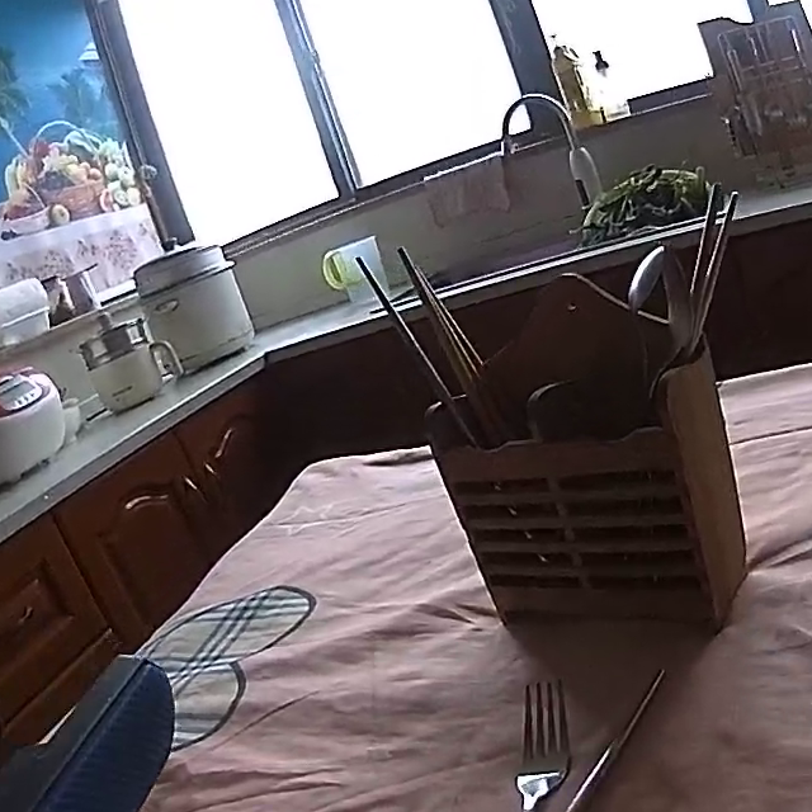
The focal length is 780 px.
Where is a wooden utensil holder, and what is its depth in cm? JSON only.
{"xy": [635, 525], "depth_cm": 39.1}
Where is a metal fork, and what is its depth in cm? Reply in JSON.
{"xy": [542, 765], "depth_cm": 33.5}
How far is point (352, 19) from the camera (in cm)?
215.2
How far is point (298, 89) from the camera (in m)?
2.274
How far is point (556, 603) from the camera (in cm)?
44.2
